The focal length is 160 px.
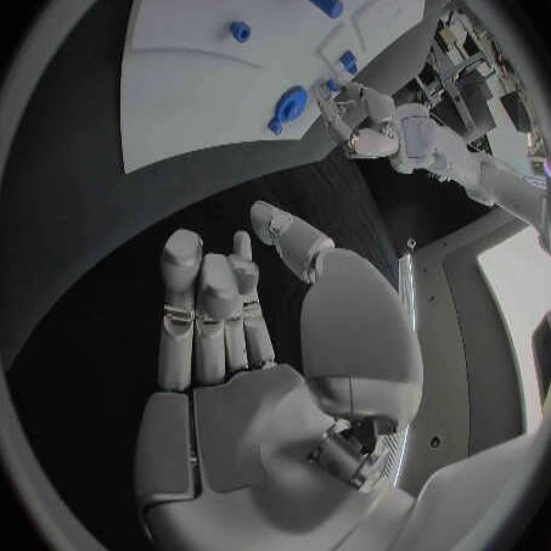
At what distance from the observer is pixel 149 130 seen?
0.10m

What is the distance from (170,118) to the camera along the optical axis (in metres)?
0.11

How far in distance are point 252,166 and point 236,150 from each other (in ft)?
0.32

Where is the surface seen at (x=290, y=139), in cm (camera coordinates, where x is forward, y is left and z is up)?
(33.6, -3.5, 26.0)

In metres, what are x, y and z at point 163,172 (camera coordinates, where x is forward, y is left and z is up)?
(0.168, 0.148, 0.108)

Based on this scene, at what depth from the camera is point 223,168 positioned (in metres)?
0.27

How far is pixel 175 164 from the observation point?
0.577ft

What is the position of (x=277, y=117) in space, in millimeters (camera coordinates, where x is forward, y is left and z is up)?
(214, -4, 203)

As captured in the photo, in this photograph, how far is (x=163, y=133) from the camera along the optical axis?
11.8cm

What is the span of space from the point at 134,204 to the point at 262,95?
209mm

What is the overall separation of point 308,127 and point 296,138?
1.50 inches

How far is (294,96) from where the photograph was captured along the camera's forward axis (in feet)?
0.62

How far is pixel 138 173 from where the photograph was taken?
0.14 metres

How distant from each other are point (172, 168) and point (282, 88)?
179 millimetres

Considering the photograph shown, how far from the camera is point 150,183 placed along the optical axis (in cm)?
16.3

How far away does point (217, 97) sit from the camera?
128 mm

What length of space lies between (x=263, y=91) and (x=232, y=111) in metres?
0.05
